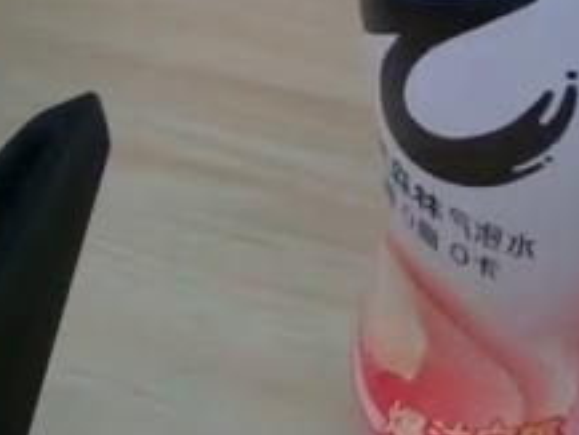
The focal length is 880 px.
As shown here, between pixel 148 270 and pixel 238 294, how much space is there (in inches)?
1.17

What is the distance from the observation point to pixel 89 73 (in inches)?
13.35

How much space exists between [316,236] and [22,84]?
0.138 m

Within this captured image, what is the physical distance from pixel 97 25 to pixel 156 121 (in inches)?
2.71

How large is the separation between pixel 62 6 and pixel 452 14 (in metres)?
0.306

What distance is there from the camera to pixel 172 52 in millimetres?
344

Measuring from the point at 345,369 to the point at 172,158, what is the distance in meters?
0.103

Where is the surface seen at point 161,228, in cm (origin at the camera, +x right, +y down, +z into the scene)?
(-3.9, 0.3, 28.1)

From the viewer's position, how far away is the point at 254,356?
0.810 ft

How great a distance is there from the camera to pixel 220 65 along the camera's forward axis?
0.335m

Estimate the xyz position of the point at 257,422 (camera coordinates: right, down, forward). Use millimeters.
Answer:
(-7, 53, 233)

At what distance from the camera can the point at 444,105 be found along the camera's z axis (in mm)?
105

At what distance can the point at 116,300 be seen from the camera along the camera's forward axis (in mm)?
264

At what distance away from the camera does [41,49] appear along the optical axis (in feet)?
1.156

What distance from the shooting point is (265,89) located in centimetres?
32.2

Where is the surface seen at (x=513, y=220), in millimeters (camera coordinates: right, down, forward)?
(30, 0, 114)

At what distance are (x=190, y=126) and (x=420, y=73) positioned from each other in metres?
0.214

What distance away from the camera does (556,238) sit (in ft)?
0.374
